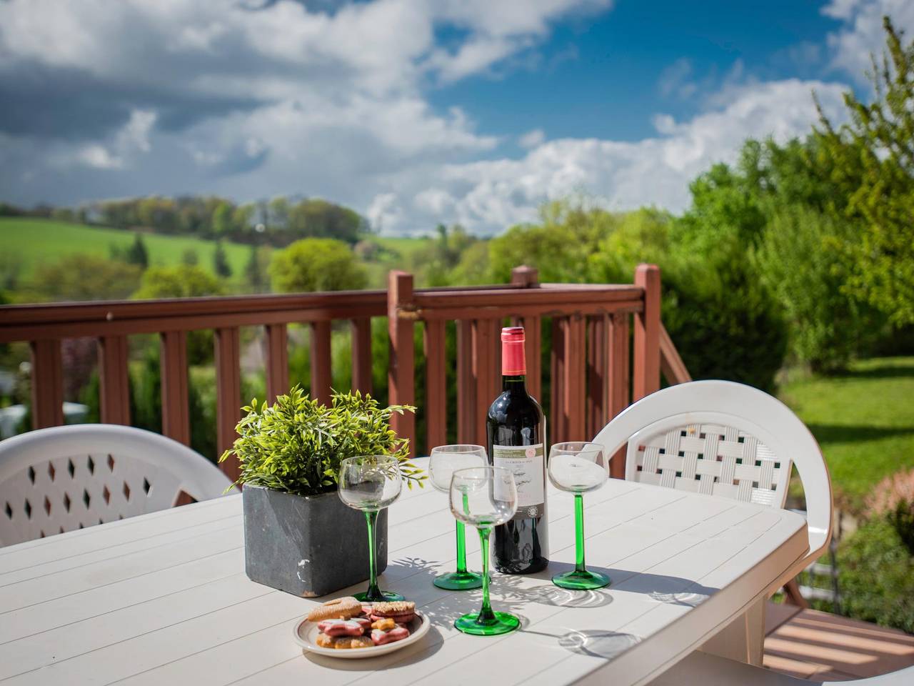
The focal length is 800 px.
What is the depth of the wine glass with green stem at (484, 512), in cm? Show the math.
Edges: (482, 467), (487, 635)
Real size ≈ 17.7 cm
Size in pixels = √((487 − 482)² + (635 − 467)²) = 168 px
Depth = focal length × real size ÷ size in pixels = 800 × 17.7 ÷ 168 = 84.3 cm
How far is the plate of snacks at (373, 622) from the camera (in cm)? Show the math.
Edges: (294, 627), (430, 627)
Real size ≈ 13.9 cm
Size in pixels = 430 − 294 = 136 px
Depth = focal length × real size ÷ size in pixels = 800 × 13.9 ÷ 136 = 81.8 cm
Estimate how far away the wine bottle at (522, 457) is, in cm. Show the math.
Edges: (514, 326), (517, 574)
Real size ≈ 30.6 cm
Size in pixels = √((517 − 514)² + (574 − 326)²) = 248 px
Depth = focal length × real size ÷ size in pixels = 800 × 30.6 ÷ 248 = 98.7 cm
